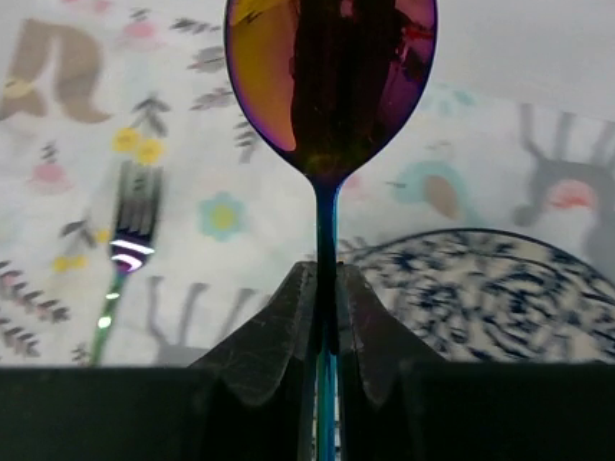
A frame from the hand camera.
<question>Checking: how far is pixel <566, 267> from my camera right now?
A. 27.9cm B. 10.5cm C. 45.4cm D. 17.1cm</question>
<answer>A. 27.9cm</answer>
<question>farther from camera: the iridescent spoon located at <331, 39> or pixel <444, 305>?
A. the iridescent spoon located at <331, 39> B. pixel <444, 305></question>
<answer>B. pixel <444, 305></answer>
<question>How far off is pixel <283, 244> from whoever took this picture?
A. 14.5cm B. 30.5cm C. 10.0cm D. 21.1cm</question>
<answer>B. 30.5cm</answer>
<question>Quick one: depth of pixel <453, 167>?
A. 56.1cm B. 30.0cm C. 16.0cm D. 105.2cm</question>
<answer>B. 30.0cm</answer>
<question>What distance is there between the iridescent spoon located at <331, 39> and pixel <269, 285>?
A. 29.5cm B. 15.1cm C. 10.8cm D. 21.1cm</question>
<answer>D. 21.1cm</answer>
